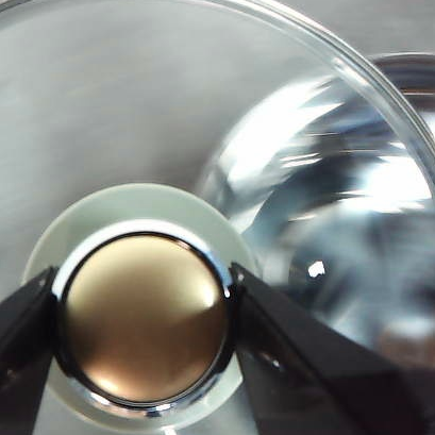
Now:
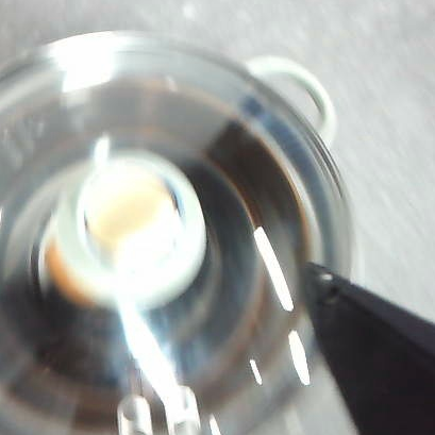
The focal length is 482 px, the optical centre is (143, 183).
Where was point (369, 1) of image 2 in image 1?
out of view
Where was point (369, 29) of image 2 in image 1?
out of view
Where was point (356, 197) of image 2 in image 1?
out of view
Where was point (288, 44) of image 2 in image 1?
out of view
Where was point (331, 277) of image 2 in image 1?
on the gripper
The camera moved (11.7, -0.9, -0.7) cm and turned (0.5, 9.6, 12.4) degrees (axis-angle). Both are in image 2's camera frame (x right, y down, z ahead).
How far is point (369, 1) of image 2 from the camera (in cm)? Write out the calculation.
In image 1: out of view, so can't triangulate
Estimated depth: about 46.2 cm
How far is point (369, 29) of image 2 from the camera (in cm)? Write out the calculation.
In image 1: out of view, so can't triangulate
Estimated depth: about 45.5 cm
